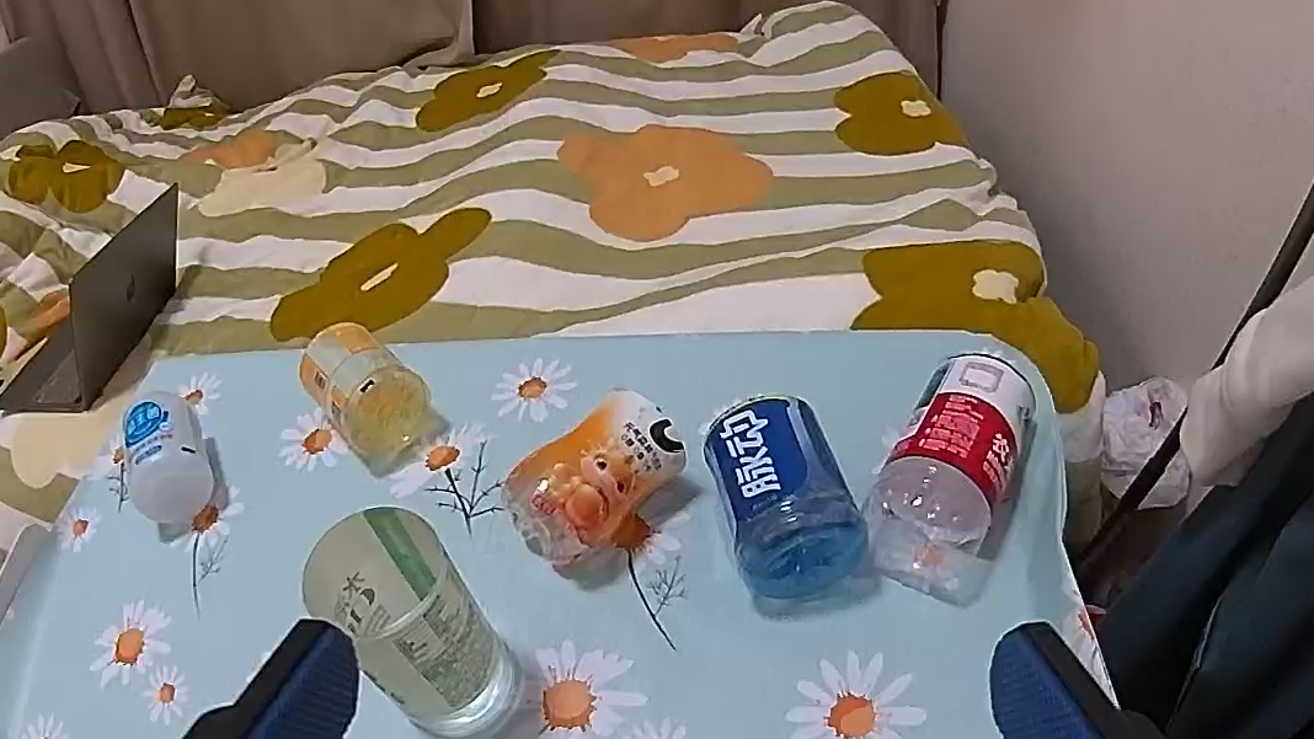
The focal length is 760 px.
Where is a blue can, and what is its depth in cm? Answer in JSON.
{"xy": [791, 513], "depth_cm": 34.2}
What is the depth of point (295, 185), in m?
1.100
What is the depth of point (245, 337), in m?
0.862
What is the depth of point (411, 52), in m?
1.420
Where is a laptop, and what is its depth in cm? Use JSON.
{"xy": [122, 285], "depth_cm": 82.5}
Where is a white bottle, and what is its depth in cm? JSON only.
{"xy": [170, 474], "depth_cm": 40.6}
